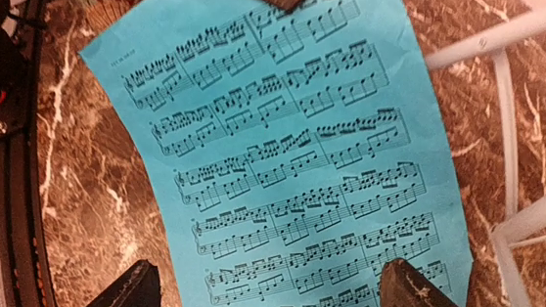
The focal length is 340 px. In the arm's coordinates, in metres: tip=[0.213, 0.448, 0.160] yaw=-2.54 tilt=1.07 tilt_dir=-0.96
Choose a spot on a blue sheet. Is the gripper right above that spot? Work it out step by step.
Blue sheet: at (288, 128)
Spot straight below the gripper: (274, 302)
Error right in the image ≈ 0.010 m
Error up in the image ≈ 0.092 m
Image right, in the arm's axes = (cos(yaw), sin(yaw)) = (cos(-2.54), sin(-2.54)) = (-0.824, -0.566)
Image up, in the arm's axes = (-sin(yaw), cos(yaw)) = (0.566, -0.824)
Move = error right × image right + error up × image up = 0.010 × (-0.824, -0.566) + 0.092 × (0.566, -0.824) = (0.044, -0.081) m
New position = tip + move = (0.213, 0.448) + (0.044, -0.081) = (0.257, 0.367) m
Length of the move = √(0.044² + (-0.081)²) = 0.092 m
Lined up (within 0.02 m)? 0.092 ≥ 0.02, so no
